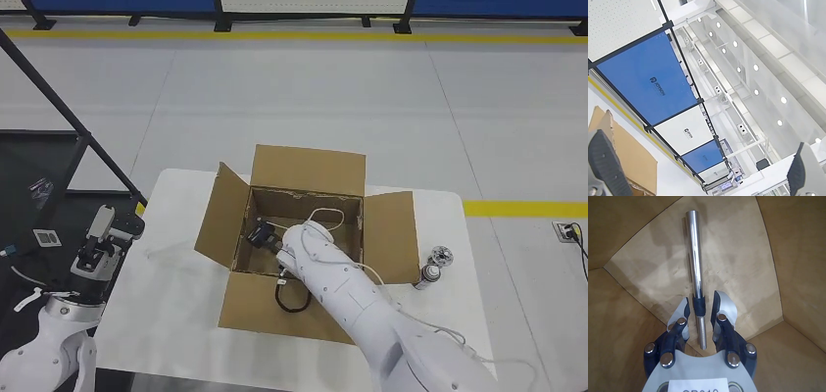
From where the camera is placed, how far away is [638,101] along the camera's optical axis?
2941mm

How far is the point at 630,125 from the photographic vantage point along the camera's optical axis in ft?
9.212

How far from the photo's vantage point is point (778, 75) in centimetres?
917.6

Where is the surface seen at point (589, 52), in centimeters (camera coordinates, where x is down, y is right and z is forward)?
(-50.7, -131.6, 224.0)

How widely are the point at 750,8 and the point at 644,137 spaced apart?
976.8 cm

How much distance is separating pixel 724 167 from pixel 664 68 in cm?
418.1

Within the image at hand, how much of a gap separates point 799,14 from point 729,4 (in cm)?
398.6

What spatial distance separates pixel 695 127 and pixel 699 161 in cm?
144.0

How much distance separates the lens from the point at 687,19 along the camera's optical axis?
1143.7cm

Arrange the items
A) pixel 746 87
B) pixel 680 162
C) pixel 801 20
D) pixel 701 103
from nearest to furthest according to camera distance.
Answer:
pixel 701 103 → pixel 680 162 → pixel 801 20 → pixel 746 87

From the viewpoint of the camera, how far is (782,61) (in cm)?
883.4

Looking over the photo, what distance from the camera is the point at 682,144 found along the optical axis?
4.132 meters

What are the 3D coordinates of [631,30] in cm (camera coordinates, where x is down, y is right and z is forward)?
(-74.1, -83.0, 227.8)

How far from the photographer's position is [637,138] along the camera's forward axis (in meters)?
2.871

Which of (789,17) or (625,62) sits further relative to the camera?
(789,17)

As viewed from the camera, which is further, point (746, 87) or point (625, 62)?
point (746, 87)

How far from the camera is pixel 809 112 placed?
8.115 meters

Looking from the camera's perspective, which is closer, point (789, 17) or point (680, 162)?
point (680, 162)

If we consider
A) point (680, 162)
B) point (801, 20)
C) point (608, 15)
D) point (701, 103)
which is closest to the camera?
point (608, 15)

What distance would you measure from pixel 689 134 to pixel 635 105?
1428mm

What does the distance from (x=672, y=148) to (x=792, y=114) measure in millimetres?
6582

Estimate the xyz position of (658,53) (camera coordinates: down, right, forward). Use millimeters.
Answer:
(-555, -609, 2587)

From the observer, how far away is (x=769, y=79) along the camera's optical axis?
966.5 cm
